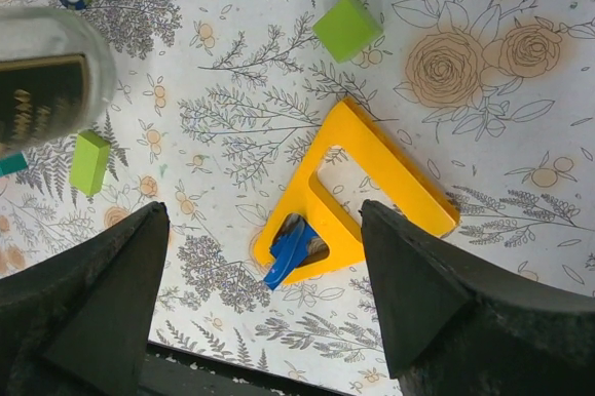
Q1. How wide is the green cube seen at 347,29, so I know how far to open the claw in cm? Leave out the unit.
A1. 2.7

Q2. distance camera the green cube seen at 347,29
Give it in cm. Leave out the unit.
A2. 23.4

